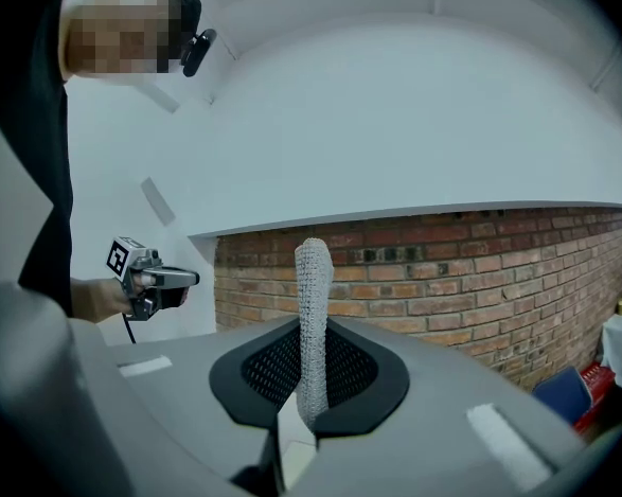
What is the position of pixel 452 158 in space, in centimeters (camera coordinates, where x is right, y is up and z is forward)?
(37.7, 23.5, 29.7)

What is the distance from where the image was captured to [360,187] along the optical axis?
1.258 ft

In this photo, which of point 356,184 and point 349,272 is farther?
point 349,272

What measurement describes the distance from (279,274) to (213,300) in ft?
1.393

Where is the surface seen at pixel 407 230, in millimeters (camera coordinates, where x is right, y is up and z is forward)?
(312, 56, 465)

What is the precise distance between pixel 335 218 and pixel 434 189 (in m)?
0.277

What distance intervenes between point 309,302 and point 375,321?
0.496 m

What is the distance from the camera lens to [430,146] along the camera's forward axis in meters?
0.319

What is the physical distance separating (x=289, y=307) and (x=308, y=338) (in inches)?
21.58

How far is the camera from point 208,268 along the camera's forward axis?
2.385 feet

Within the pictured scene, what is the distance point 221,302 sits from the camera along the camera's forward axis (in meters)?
0.717

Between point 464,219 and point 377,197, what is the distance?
0.343 metres

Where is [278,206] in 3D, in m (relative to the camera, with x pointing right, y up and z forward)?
(-0.100, 0.128, 0.466)

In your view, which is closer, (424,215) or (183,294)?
(183,294)

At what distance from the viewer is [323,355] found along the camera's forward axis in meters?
0.080

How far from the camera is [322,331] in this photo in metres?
0.080

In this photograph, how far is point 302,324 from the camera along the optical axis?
8.3 centimetres

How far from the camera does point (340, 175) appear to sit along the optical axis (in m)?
0.404

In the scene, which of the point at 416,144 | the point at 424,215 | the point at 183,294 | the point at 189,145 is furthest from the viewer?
the point at 189,145

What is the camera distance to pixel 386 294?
0.477m

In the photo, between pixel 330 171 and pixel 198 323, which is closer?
pixel 330 171

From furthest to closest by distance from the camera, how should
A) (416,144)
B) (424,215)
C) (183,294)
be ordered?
1. (424,215)
2. (416,144)
3. (183,294)

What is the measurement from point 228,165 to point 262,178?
219mm
